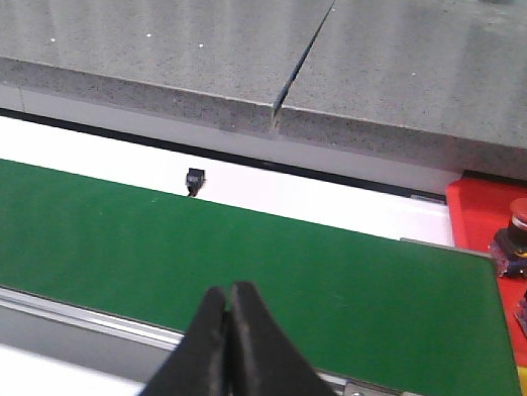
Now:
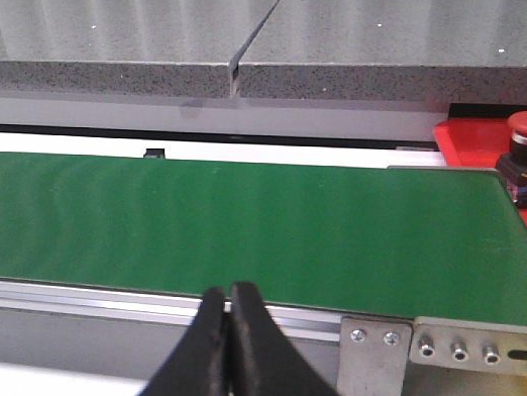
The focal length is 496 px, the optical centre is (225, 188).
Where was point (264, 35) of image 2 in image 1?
[306, 72]
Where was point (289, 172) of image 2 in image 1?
[316, 231]
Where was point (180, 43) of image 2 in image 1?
[229, 72]
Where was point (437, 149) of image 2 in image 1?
[446, 204]
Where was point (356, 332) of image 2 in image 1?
[356, 395]
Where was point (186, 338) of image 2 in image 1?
on the gripper
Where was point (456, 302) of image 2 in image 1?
[436, 382]
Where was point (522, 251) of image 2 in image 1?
[496, 341]
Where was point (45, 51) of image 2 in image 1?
[107, 62]
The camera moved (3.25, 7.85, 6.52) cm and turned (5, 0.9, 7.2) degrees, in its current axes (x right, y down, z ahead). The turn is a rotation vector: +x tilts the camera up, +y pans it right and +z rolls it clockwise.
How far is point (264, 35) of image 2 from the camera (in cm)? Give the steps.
In image 1: (306, 72)
Lens distortion: small
Without the rotation = (306, 72) rotated by (-5, -0.9, -7.2) degrees = (285, 108)
Disparity in y = 108 - 35 = 73 px
Pixels from centre = 108 - 188 = -80 px
Depth = (focal length * move down - pixels from centre * move ahead) / disparity = (496 * 7.85 - (-80) * 6.52) / 73 = (3893.6 - (-521.6)) / 73 = 4415.2 / 73 = 60.5 cm
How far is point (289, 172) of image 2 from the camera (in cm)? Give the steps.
In image 1: (316, 231)
Lens distortion: small
Without the rotation = (316, 231) rotated by (-5, -0.9, -7.2) degrees = (316, 263)
Disparity in y = 263 - 172 = 91 px
Pixels from centre = 263 - 188 = 75 px
Depth = (focal length * move down - pixels from centre * move ahead) / disparity = (496 * 7.85 - 75 * 6.52) / 91 = (3893.6 - 489) / 91 = 3404.6 / 91 = 37.4 cm
